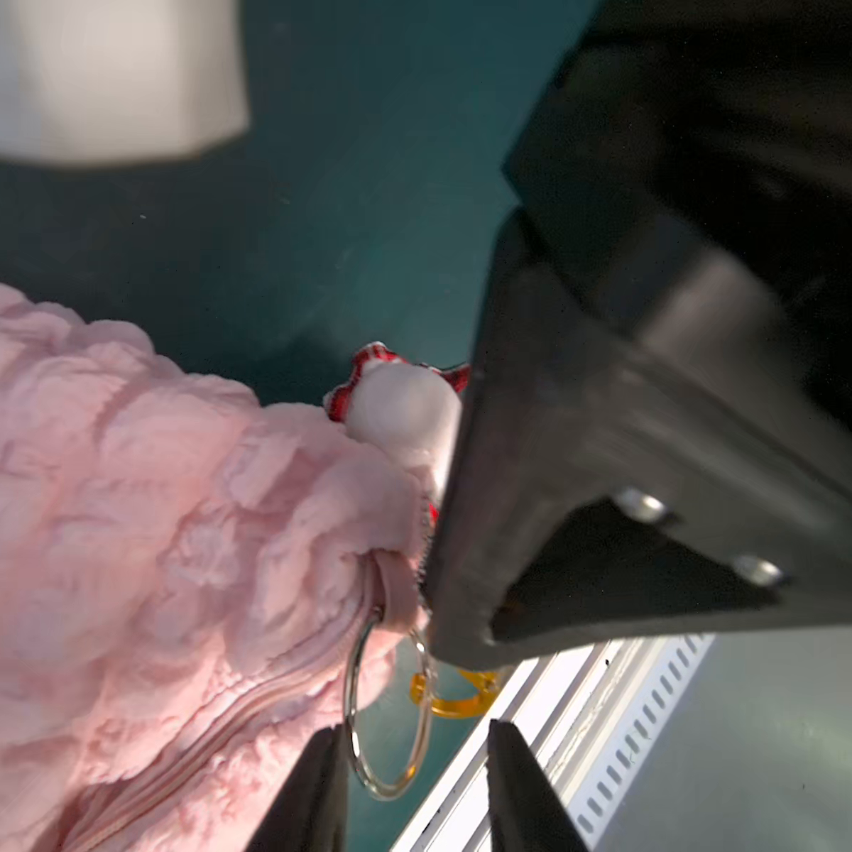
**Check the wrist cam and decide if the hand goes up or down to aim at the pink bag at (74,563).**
Up.

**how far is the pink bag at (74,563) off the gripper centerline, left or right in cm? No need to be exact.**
Left 8 centimeters.

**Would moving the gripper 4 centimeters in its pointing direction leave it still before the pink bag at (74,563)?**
Nope.

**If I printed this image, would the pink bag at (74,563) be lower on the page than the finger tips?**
Nope.

